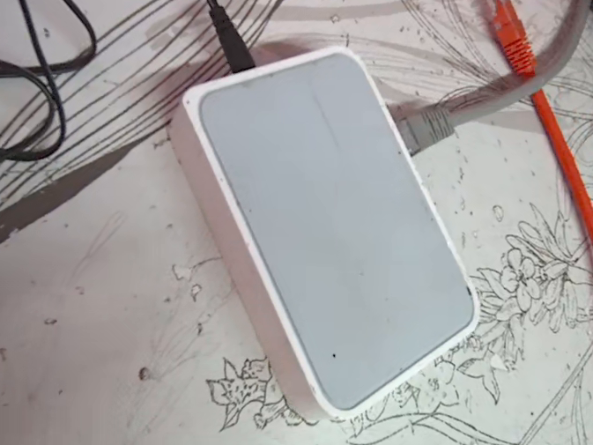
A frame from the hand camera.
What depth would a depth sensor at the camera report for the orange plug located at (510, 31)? 27.1 centimetres.
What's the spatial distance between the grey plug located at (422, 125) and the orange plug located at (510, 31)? 7.5 centimetres.
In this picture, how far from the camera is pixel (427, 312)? 18.9 centimetres.
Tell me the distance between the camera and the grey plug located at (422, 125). 24.0 centimetres.
